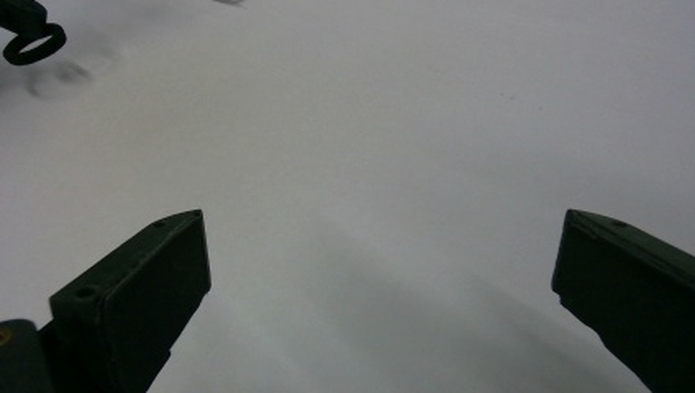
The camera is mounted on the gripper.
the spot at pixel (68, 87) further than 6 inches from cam Yep
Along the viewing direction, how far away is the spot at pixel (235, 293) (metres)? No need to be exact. 0.15 metres
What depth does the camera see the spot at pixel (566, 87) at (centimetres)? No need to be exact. 19 centimetres
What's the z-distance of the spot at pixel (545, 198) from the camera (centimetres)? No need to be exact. 15 centimetres
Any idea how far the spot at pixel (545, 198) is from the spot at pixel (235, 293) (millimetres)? 136 millimetres
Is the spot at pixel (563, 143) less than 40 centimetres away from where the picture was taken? Yep
